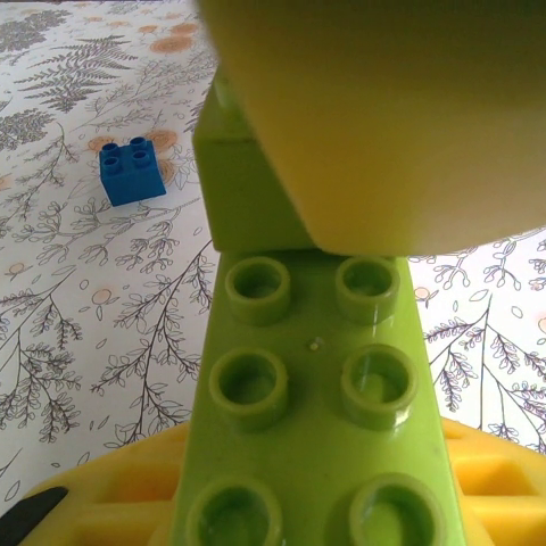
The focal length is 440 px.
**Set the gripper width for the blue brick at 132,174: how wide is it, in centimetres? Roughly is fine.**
I'd estimate 3 centimetres.

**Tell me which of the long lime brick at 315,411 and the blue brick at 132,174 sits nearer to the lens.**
The long lime brick is nearer.

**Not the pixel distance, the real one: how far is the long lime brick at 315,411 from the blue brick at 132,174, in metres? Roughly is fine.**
My estimate is 0.23 metres.

